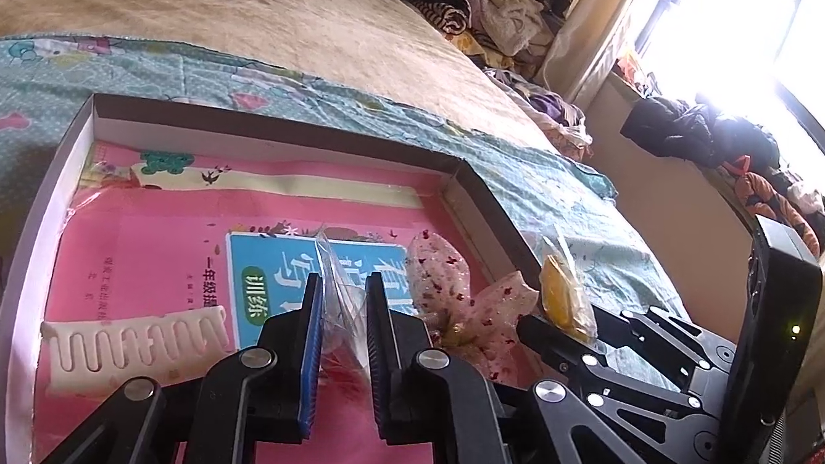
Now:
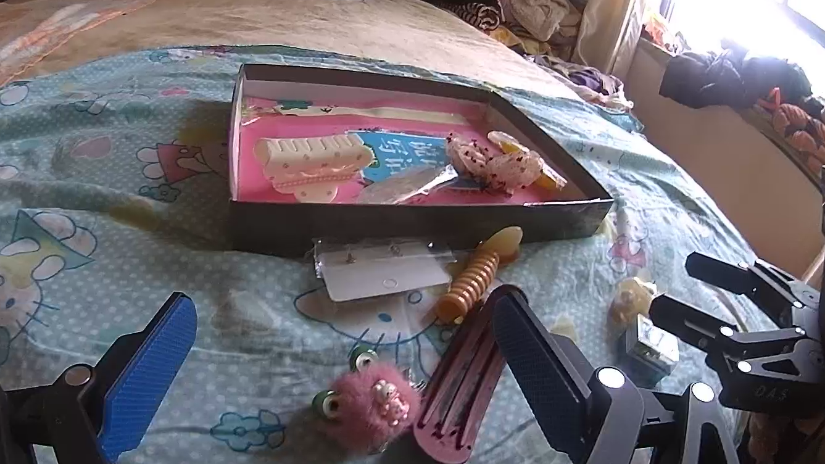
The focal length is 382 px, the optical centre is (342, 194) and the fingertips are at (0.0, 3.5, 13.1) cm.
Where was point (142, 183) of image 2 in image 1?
out of view
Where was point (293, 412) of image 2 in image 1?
out of view
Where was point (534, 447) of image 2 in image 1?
out of view
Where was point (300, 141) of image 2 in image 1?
[111, 345]
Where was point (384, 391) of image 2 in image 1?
out of view
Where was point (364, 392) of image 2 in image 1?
out of view
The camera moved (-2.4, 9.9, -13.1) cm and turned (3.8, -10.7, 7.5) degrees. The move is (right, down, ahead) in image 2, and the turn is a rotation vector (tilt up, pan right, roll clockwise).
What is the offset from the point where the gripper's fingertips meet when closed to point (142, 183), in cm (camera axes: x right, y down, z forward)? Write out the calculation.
Match in image 1: out of view, so can't triangulate
Estimated depth ≈ 23.8 cm
Right of the camera ≈ -13.8 cm
Down from the camera ≈ -0.8 cm
From the fingertips = (right, down, depth) − fingertips = (-13.8, -0.8, 23.8) − (0.0, 3.5, 13.1) = (-13.8, -4.3, 10.7) cm
Would the fingertips close on that exact spot? no
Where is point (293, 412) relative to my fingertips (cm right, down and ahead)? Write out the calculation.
Match in image 1: out of view, so can't triangulate
Estimated depth ≈ 13.8 cm
Right of the camera ≈ -2.0 cm
Down from the camera ≈ 9.0 cm
From the fingertips = (right, down, depth) − fingertips = (-2.0, 9.0, 13.8) − (0.0, 3.5, 13.1) = (-2.0, 5.5, 0.7) cm
Would the fingertips close on that exact spot? no
